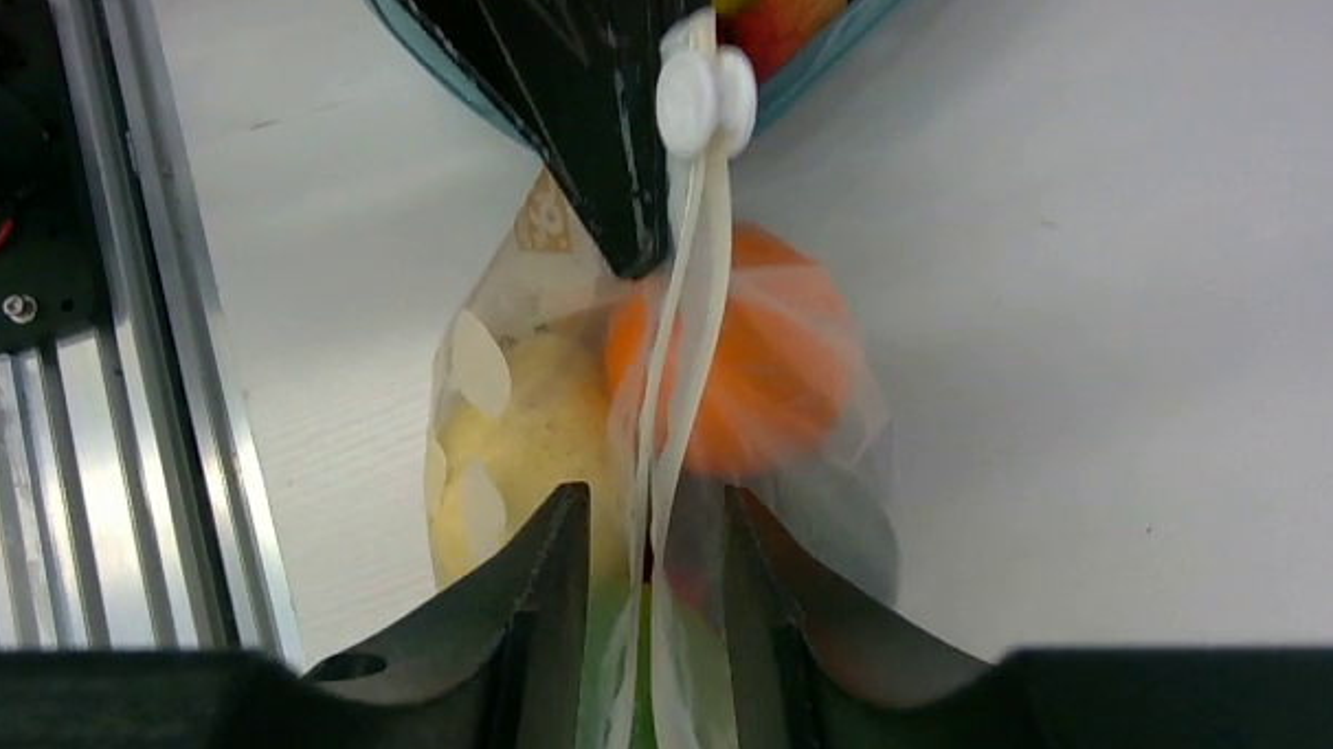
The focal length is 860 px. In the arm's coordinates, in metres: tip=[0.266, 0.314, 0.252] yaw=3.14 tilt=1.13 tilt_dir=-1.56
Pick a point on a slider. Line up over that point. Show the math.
Slider: at (706, 95)
Going straight down, the gripper lands at: (674, 573)
Gap right in the image ≈ 0.009 m
Gap up in the image ≈ 0.055 m
Image right, in the arm's axes = (cos(yaw), sin(yaw)) = (cos(3.14), sin(3.14)) = (-1.000, 0.002)
Image up, in the arm's axes = (-sin(yaw), cos(yaw)) = (-0.002, -1.000)
Move = gap right · image right + gap up · image up = 0.009 · (-1.000, 0.002) + 0.055 · (-0.002, -1.000) = (-0.009, -0.055) m
Goal = tip + move = (0.266, 0.314) + (-0.009, -0.055) = (0.257, 0.259) m
Length of the move = √((-0.009)² + (-0.055)²) = 0.056 m
Lined up already (within 0.02 m)? 0.056 ≥ 0.02, so no
